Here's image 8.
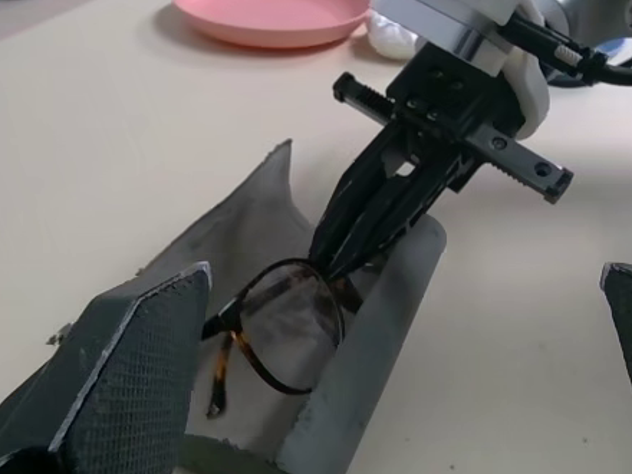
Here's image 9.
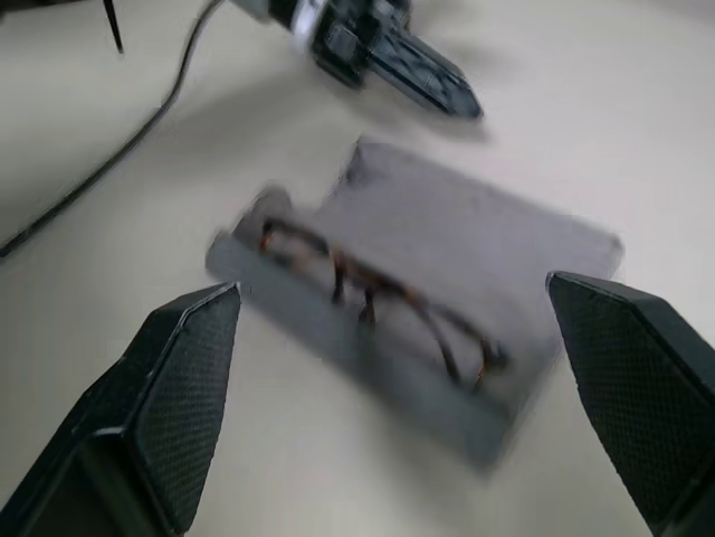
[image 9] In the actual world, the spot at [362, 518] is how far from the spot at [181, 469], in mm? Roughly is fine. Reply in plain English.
112 millimeters or so.
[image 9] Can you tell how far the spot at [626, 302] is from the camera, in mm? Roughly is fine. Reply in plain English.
Maybe 75 millimeters.
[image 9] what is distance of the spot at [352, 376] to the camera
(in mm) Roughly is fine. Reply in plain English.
It's about 193 millimeters away.
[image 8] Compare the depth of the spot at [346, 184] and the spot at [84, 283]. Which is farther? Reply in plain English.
The spot at [84, 283] is farther.
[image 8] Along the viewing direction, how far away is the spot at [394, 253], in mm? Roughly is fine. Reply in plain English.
I'd estimate 250 millimeters.
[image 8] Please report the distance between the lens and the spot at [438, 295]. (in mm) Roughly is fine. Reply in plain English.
The depth is 279 millimeters.
